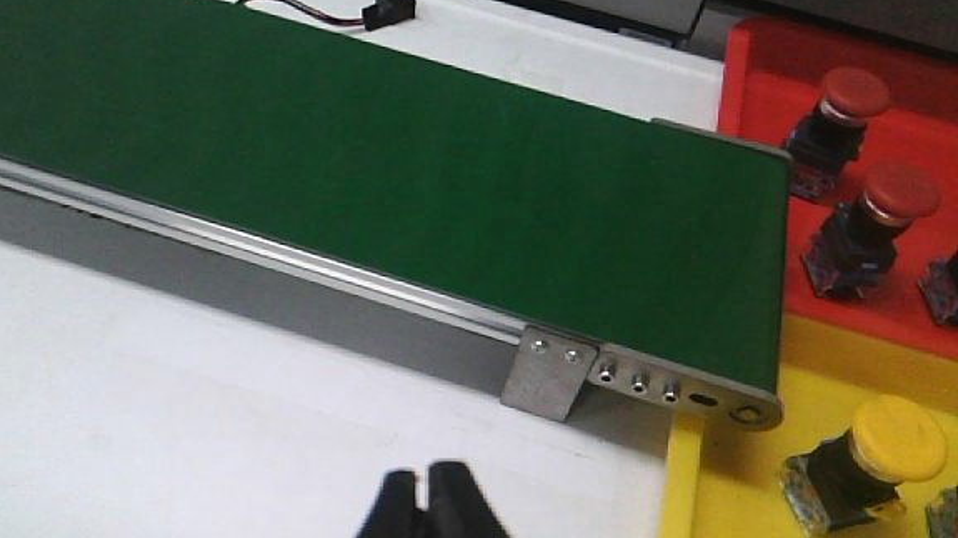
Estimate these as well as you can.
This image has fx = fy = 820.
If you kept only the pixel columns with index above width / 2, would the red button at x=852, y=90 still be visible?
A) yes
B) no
A
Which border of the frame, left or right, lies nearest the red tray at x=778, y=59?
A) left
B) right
B
